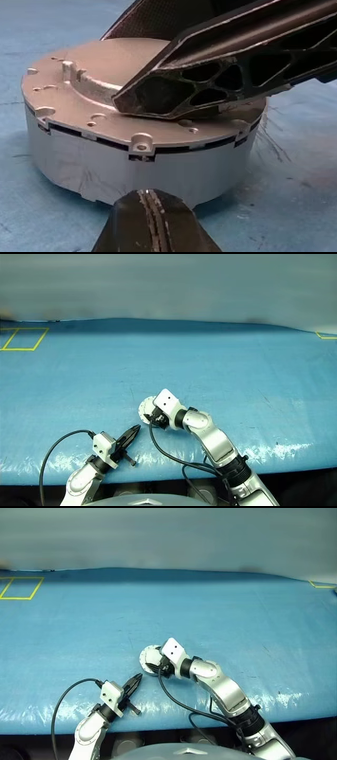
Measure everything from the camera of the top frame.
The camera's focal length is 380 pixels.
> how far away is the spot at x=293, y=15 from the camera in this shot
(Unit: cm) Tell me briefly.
Maybe 11.1 centimetres.
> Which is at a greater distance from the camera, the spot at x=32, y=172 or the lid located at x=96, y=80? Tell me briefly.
The spot at x=32, y=172 is further away.
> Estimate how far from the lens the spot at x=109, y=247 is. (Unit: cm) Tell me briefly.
It's 7.2 centimetres away.
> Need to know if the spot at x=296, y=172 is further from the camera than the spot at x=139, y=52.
yes
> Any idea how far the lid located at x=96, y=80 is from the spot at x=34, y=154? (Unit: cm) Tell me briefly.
It comes to 3.8 centimetres.
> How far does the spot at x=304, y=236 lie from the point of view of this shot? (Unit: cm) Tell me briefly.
About 14.1 centimetres.
